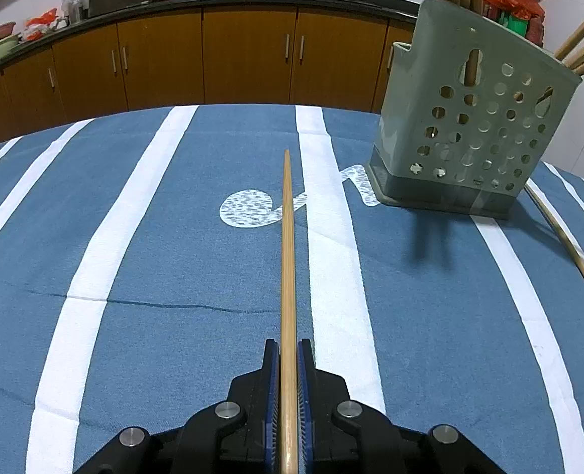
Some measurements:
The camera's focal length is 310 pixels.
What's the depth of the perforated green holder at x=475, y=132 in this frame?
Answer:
0.172m
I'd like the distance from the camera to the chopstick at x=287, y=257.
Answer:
0.158m
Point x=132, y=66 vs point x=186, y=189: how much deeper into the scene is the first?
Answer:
0.905m
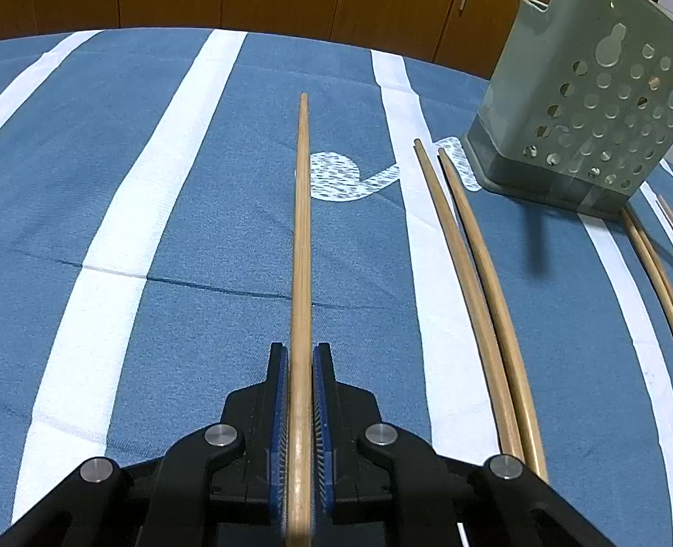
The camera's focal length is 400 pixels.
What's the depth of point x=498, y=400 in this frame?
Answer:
0.139m
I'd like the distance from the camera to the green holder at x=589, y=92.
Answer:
0.167m
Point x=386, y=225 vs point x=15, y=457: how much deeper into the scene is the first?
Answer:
0.097m
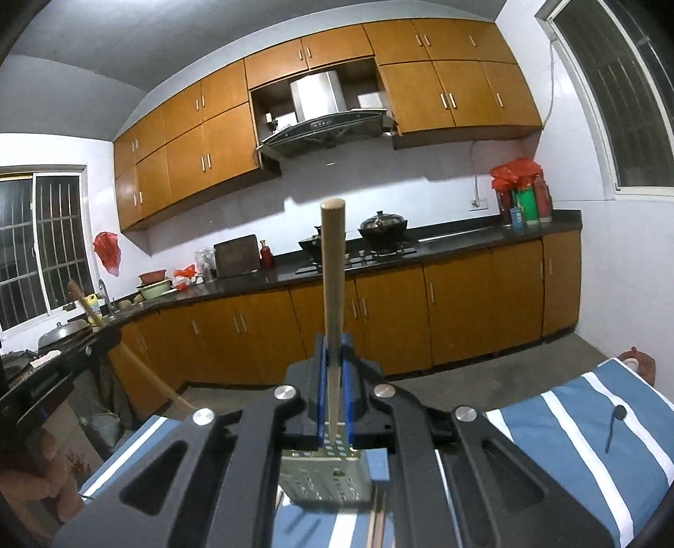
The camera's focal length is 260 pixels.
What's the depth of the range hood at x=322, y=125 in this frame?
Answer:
1.428m
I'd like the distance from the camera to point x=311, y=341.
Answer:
1.570m
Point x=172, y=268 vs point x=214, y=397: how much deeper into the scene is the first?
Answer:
0.595m
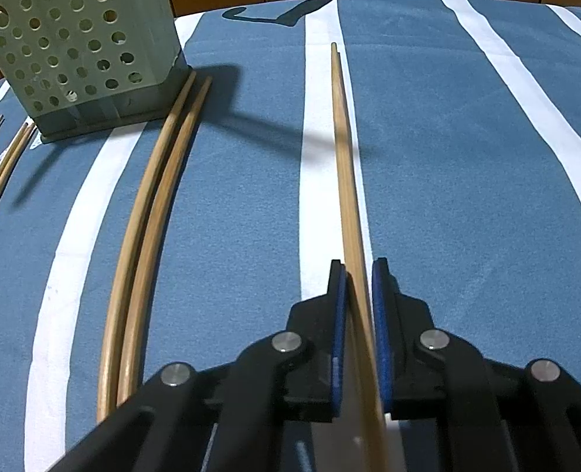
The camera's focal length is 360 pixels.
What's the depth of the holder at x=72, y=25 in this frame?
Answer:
0.155m
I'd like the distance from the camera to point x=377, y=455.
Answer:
0.099m
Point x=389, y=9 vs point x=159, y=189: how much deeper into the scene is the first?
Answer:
0.092m
